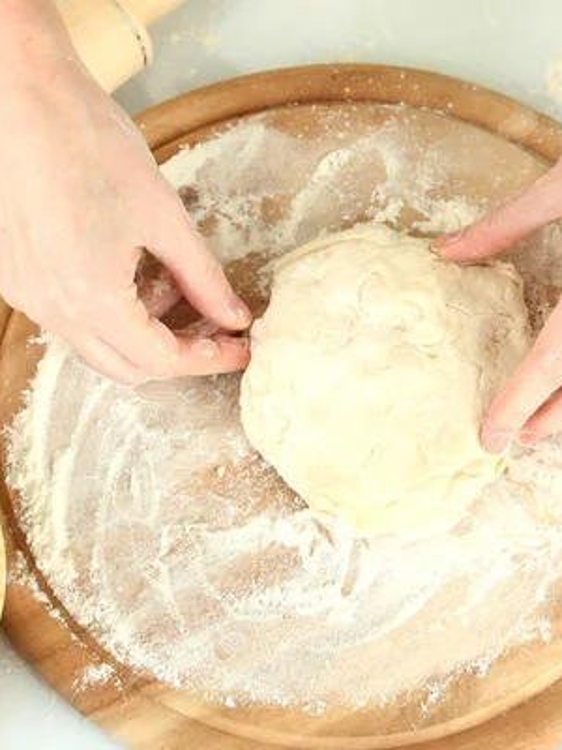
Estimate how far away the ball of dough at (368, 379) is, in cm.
62.3
